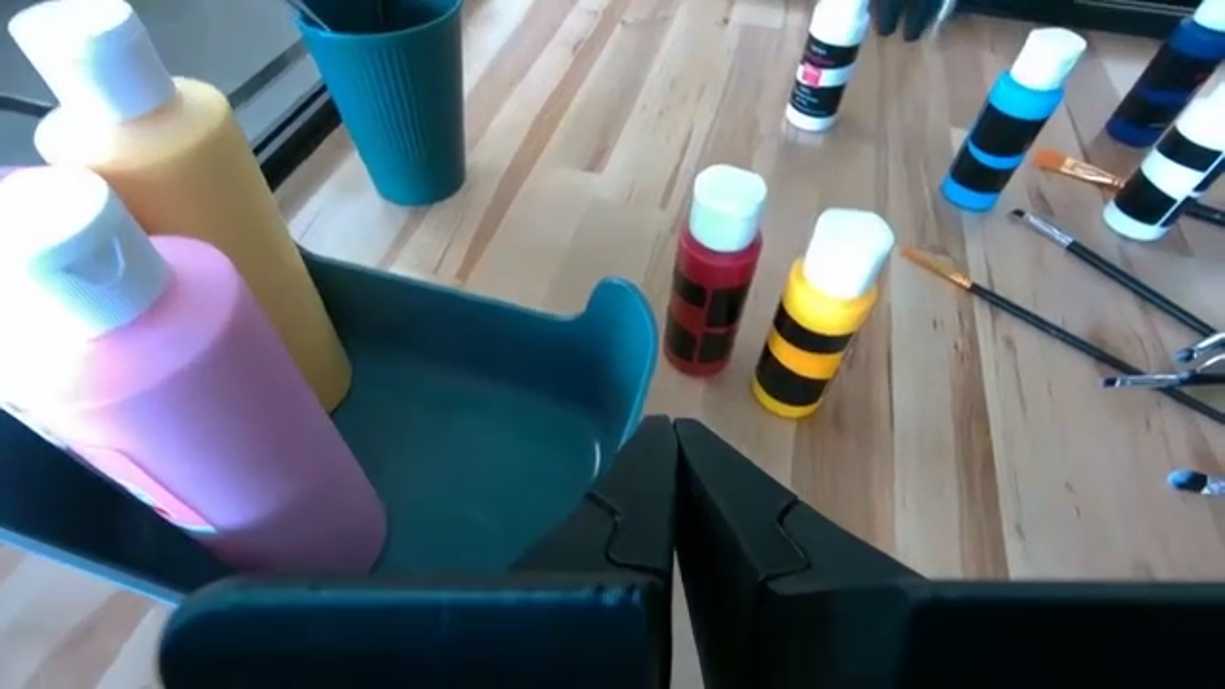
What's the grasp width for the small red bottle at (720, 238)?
0.031 meters
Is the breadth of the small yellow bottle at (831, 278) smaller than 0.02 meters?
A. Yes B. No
B.
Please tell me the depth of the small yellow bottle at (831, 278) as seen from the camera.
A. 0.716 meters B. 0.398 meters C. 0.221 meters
C.
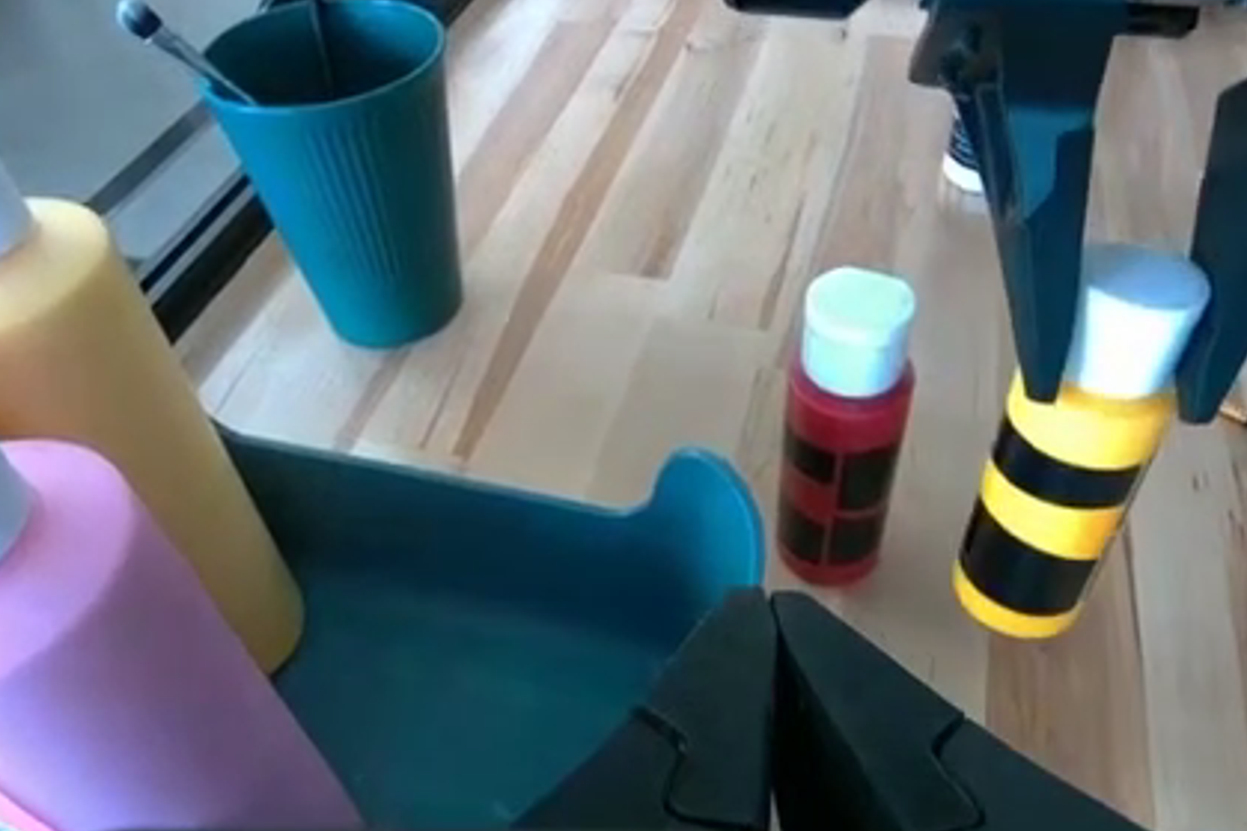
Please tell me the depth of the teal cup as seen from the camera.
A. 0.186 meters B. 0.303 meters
B.
